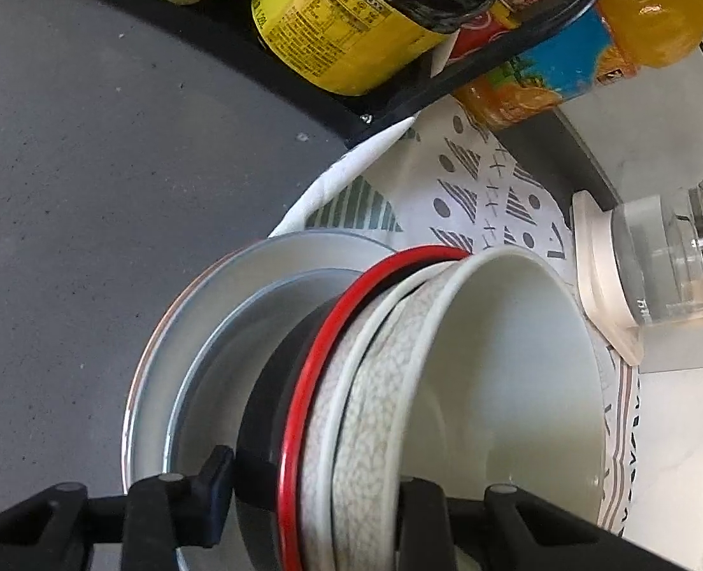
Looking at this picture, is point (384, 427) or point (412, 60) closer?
point (384, 427)

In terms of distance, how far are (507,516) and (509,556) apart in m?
0.013

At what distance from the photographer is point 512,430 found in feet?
0.640

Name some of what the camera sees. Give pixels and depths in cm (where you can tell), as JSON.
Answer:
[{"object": "grey-white plate", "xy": [193, 366], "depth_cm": 15.5}, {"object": "glass kettle", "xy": [677, 258]}, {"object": "orange drink bottle", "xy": [633, 29], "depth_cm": 27.2}]

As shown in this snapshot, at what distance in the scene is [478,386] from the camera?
0.199 meters

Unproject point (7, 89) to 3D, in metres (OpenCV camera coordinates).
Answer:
(-0.156, -0.100, 0.166)

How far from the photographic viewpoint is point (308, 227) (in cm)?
24.7

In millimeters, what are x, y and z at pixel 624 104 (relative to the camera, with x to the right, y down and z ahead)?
(299, -202, 426)

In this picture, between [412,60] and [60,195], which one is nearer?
[60,195]

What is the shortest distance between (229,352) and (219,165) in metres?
0.112

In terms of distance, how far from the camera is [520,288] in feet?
0.556

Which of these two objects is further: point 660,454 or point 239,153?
point 660,454

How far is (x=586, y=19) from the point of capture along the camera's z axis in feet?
0.946

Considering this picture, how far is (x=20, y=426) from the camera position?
0.484 feet

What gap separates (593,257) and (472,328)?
36.2 cm

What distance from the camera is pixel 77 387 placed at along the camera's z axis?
0.167 metres

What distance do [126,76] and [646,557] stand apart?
0.889 ft

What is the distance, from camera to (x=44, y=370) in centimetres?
15.9
